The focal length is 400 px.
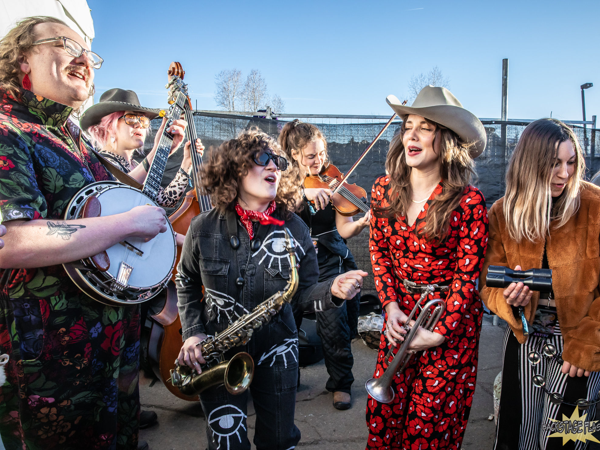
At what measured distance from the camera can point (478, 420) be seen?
10.7 ft

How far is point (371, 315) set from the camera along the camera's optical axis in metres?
4.83

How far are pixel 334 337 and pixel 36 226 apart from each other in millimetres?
2584

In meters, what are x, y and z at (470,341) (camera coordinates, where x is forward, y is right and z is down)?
(2.23, 0.96, 0.66)

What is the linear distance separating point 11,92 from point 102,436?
5.72 feet

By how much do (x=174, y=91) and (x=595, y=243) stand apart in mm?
3151

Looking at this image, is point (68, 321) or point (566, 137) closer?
point (68, 321)

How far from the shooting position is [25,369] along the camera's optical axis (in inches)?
68.5

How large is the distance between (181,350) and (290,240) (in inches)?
31.8

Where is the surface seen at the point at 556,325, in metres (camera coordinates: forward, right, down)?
(2.26, 1.47, 0.57)

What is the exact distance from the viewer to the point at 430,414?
6.91 feet

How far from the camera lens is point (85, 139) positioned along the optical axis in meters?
2.36

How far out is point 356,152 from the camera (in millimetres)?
6640

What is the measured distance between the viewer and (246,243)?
217cm

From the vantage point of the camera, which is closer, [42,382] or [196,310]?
[42,382]

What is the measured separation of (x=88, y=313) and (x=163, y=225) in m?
0.56

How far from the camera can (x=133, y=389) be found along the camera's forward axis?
8.36 feet

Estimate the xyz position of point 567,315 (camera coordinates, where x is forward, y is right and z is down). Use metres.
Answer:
(2.17, 1.47, 0.49)

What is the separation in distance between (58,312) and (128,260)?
382 millimetres

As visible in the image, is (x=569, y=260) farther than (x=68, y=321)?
Yes

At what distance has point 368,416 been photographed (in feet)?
7.61
